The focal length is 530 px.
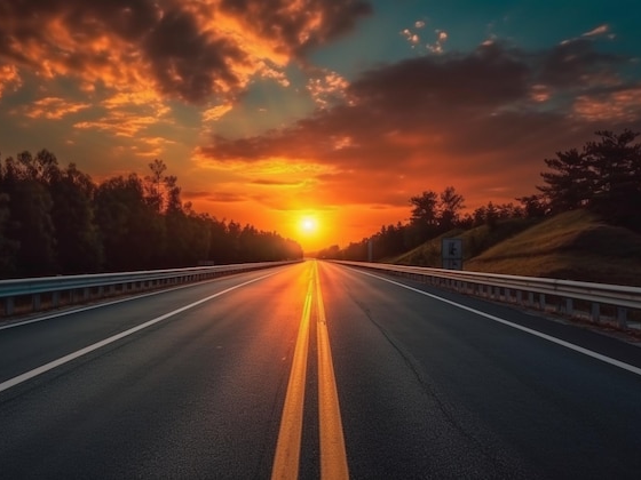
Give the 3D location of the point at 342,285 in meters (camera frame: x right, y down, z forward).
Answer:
(1.21, 2.47, 28.96)

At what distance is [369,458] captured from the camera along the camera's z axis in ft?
12.6

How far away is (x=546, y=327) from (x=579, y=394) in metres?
6.03

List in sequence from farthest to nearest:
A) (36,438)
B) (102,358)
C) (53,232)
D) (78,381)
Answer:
(53,232) > (102,358) > (78,381) > (36,438)

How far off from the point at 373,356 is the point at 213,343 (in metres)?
2.85

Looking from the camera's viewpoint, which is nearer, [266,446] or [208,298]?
[266,446]

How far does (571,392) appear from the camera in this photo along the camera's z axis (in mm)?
5868

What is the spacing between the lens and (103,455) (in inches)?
154

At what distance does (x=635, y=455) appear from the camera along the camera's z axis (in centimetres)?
399

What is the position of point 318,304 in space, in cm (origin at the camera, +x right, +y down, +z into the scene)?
(-6, 204, 1677)

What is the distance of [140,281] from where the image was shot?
2371 centimetres

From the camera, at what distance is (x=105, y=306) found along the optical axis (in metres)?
15.4

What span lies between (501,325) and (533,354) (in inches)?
143

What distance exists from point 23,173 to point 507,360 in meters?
80.6

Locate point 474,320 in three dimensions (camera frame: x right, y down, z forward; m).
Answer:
(3.63, 1.91, 12.59)

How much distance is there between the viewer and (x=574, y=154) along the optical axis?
247 ft

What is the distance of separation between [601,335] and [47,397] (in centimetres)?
957

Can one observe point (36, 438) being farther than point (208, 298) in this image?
No

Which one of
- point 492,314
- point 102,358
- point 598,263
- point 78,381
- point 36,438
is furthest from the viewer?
point 598,263

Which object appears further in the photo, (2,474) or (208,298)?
(208,298)

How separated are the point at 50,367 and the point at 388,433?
4.83m

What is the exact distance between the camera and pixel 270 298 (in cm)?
1917

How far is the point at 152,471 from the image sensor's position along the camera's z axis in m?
3.63
